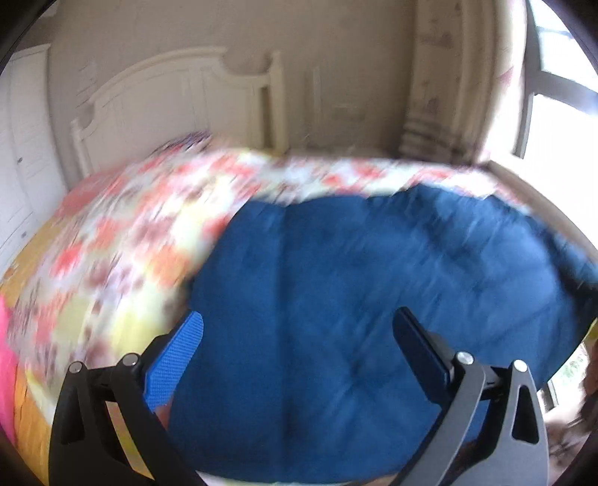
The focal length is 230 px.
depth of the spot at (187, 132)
about 111.5 cm
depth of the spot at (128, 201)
about 34.3 cm
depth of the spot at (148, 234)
about 28.5 cm
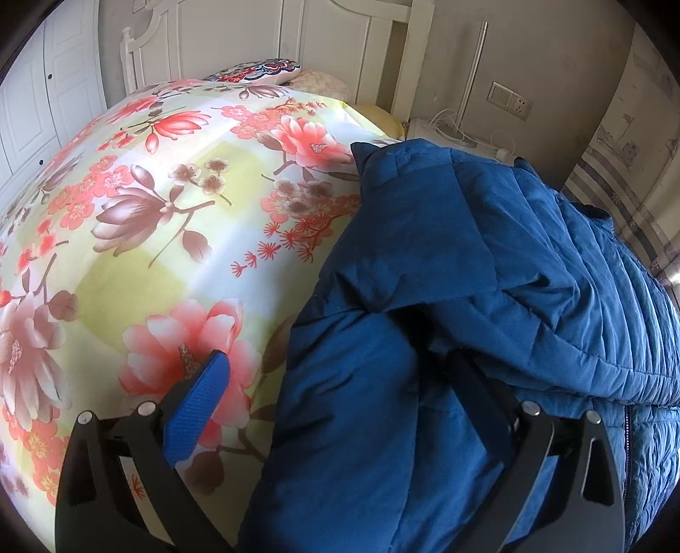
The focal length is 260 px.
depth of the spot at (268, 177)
about 19.3 cm
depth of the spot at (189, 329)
about 11.9 cm
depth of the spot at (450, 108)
about 76.1 cm
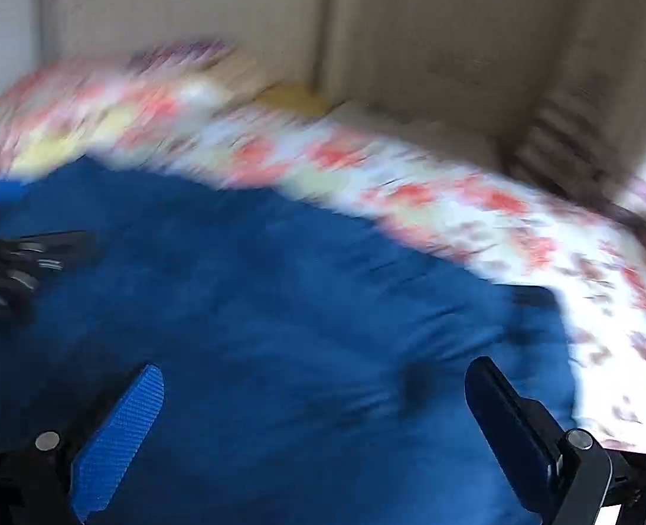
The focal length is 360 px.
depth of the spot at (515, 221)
about 41.7 cm
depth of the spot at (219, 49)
about 104.9 cm
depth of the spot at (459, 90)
about 108.2 cm
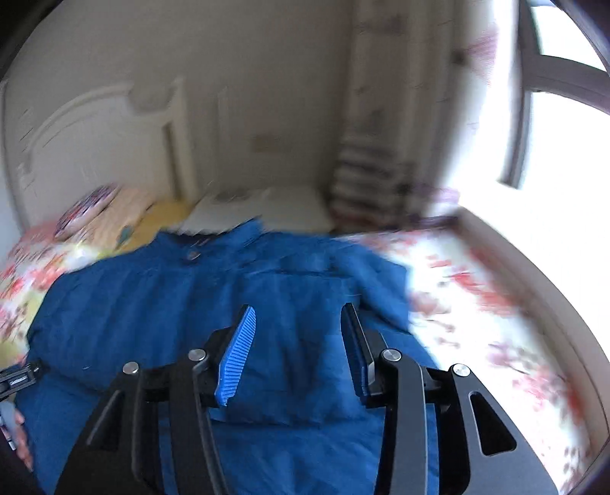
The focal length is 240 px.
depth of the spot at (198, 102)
about 81.3 cm
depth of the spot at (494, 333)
about 20.1 cm
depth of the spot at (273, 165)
about 104.7 cm
